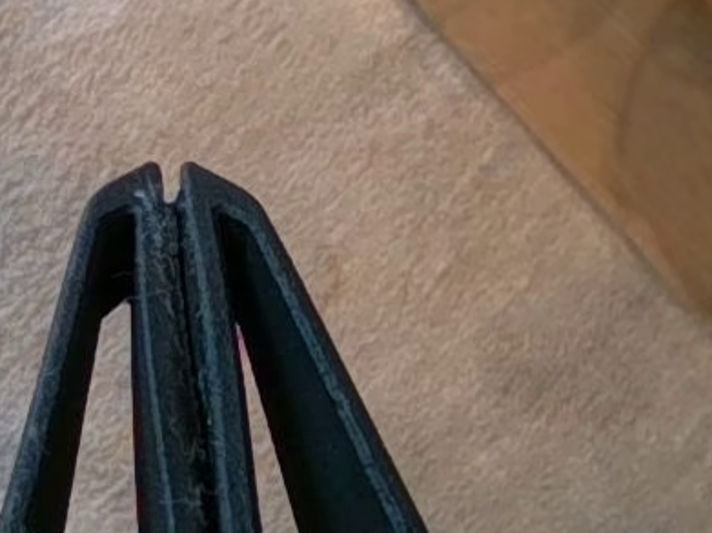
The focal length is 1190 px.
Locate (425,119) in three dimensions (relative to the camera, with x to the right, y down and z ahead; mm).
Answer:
(37, -87, 741)

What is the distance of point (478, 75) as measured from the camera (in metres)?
0.756

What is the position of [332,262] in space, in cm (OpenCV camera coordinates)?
(-1.7, -0.1, 70.9)

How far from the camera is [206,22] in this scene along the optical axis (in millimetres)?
719

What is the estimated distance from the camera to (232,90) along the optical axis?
0.716 meters

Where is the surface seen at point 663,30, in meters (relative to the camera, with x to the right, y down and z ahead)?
(0.180, -0.144, 0.792)

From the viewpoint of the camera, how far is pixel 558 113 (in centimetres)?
76.6

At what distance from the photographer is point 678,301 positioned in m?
0.760

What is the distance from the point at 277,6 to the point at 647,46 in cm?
22.7

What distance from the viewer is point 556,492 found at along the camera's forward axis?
72.0cm

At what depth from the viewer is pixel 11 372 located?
0.655 metres

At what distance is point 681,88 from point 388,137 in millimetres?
185

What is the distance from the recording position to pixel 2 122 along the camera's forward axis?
678 millimetres

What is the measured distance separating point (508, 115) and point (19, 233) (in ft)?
0.990

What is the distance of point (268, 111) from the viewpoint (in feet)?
2.358
